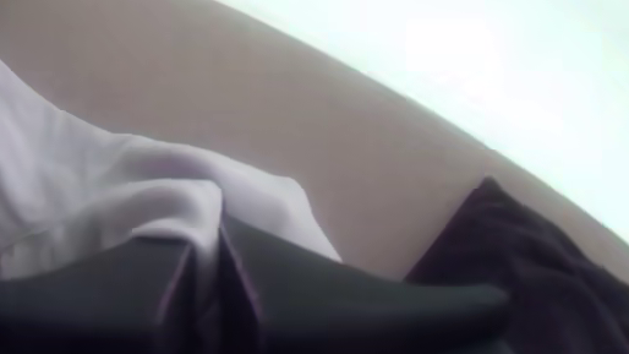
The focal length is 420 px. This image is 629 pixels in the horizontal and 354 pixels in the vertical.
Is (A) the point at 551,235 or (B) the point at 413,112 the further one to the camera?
(B) the point at 413,112

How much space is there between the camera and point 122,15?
14.21 inches

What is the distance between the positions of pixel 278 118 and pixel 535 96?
222mm

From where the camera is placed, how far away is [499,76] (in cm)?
33.4

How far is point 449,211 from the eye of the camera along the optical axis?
27.4 centimetres

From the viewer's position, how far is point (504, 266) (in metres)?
0.22

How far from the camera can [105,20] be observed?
36.1 cm

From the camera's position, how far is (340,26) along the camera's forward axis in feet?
1.49

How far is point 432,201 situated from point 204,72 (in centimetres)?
20.3

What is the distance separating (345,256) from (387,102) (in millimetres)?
116

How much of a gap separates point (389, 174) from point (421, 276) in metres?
0.08

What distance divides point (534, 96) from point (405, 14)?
14.7 centimetres

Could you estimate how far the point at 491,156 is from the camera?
285 millimetres

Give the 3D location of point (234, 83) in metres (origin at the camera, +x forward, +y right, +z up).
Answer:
(0.321, -0.062, 0.073)

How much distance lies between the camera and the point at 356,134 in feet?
0.98

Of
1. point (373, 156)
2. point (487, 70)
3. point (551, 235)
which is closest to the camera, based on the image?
point (551, 235)

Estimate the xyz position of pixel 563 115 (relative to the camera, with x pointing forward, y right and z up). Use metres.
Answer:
(0.313, 0.218, 0.042)

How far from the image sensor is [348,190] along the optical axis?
11.18 inches

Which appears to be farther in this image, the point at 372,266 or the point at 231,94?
the point at 231,94

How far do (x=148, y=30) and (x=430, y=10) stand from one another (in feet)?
0.87

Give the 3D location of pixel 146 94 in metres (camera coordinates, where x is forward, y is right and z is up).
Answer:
(0.323, -0.138, 0.067)

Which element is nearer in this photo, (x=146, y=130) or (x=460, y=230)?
(x=460, y=230)

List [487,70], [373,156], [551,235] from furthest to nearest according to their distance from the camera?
[487,70]
[373,156]
[551,235]
